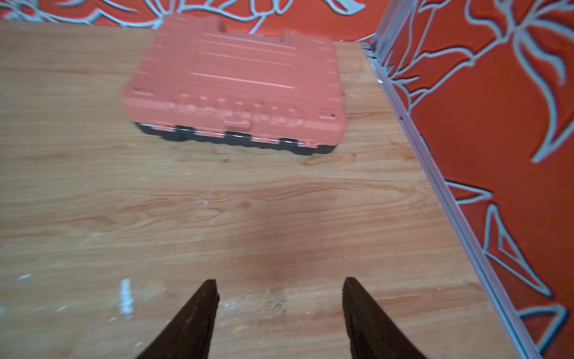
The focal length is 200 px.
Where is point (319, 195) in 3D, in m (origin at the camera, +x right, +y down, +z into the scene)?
(0.050, 0.024, 0.259)

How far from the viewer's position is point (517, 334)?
227mm

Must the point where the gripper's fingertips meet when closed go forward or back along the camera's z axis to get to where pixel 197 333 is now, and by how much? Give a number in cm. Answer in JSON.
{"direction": "back", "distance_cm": 1.9}

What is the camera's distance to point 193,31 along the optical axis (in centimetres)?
29.9

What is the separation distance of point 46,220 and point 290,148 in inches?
10.80

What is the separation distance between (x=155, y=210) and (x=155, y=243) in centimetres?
3.4

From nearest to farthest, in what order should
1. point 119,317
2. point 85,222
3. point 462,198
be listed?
point 119,317, point 85,222, point 462,198

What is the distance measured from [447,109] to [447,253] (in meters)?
0.21

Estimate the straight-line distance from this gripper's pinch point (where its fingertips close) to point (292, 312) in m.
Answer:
0.12

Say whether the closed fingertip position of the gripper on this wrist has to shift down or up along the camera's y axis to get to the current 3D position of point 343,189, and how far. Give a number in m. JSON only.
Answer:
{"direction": "up", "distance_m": 0.033}

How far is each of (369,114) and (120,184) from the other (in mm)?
375

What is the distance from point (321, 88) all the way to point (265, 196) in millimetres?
151

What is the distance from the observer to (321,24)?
17.06 inches

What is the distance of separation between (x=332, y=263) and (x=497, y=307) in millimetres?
208

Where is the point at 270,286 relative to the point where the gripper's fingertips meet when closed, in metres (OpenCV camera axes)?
(-0.011, 0.054, 0.109)

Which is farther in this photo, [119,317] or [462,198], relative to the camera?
[462,198]

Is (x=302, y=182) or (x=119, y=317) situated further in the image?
(x=302, y=182)

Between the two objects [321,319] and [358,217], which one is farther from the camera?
[358,217]

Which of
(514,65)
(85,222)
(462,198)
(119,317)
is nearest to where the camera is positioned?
(119,317)

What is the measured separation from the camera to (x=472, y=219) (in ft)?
0.96

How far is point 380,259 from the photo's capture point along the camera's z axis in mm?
230

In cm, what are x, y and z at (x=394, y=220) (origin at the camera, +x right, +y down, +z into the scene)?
(14.5, 5.4, 25.6)

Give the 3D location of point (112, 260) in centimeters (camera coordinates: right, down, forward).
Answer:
(-16.5, 7.8, 19.7)

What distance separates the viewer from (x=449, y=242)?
0.837ft

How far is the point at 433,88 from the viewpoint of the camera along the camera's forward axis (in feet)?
1.13

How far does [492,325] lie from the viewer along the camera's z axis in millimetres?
214

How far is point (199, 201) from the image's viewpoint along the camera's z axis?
236 mm
